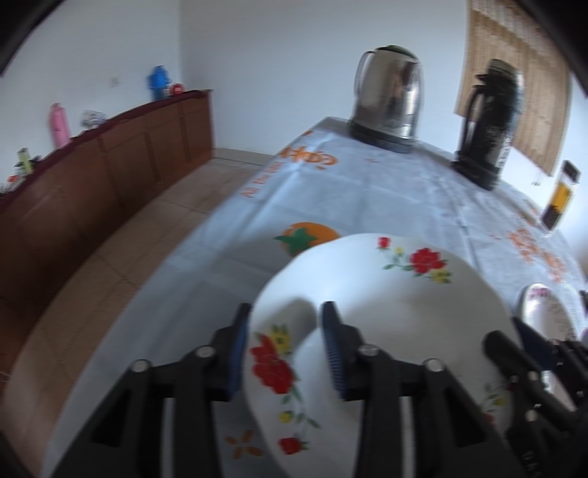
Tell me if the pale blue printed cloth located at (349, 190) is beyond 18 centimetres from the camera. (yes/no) Yes
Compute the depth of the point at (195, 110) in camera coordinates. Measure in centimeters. 164.4 centimetres
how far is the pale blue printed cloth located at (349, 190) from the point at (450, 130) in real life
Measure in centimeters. 170.1 centimetres
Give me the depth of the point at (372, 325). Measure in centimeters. 13.7 centimetres
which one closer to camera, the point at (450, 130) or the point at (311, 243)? The point at (311, 243)
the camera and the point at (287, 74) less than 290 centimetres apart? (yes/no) Yes
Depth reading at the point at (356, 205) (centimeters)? 24.1 centimetres
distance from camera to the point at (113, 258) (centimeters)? 117.1 centimetres
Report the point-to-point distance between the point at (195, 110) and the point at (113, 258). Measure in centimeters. 145.5 centimetres
